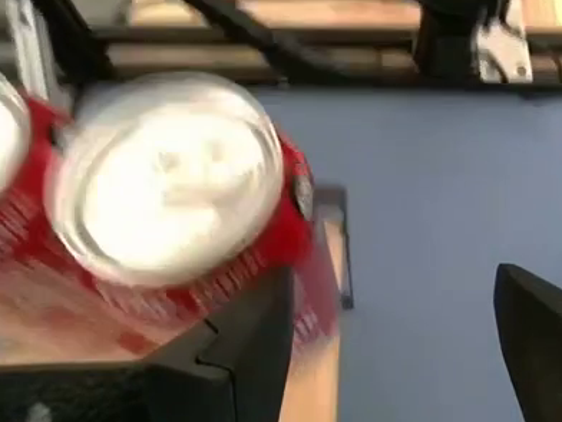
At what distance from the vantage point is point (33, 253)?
132 mm

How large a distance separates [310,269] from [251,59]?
38.6cm

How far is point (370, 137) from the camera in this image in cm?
43.5

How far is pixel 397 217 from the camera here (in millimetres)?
392

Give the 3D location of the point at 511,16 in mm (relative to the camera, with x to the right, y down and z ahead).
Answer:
(235, -200, 443)

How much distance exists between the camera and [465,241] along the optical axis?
0.372 metres

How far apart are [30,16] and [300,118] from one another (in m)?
0.240

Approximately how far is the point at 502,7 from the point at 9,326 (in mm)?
390

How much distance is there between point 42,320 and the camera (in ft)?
0.499

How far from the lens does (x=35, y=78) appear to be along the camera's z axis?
0.437 m

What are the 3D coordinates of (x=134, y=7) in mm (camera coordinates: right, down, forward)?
(-159, -224, 540)

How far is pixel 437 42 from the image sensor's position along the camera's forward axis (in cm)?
40.8

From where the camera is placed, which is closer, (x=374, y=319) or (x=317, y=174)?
(x=374, y=319)

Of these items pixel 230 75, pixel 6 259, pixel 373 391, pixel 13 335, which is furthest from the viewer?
pixel 230 75

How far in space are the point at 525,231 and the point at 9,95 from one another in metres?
0.363

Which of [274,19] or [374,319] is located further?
[274,19]

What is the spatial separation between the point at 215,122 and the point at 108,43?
453 millimetres

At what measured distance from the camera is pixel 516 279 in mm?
88

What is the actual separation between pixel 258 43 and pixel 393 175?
0.558ft

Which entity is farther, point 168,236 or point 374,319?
point 374,319

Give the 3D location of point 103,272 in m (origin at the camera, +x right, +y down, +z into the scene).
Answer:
(-0.039, 0.014, 0.110)

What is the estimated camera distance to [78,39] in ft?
1.516

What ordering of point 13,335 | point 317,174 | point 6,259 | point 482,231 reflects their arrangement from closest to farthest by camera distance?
1. point 6,259
2. point 13,335
3. point 482,231
4. point 317,174
